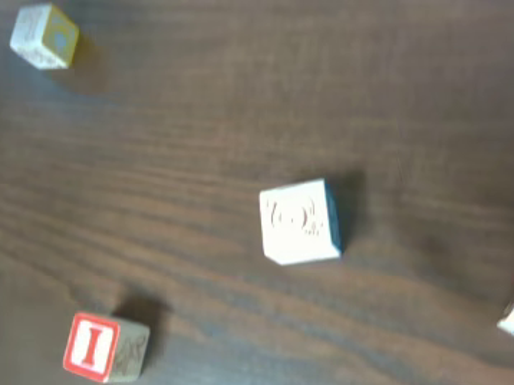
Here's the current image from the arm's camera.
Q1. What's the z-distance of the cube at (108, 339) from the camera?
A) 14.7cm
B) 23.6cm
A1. B

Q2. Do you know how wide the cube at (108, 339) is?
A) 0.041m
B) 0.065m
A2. A

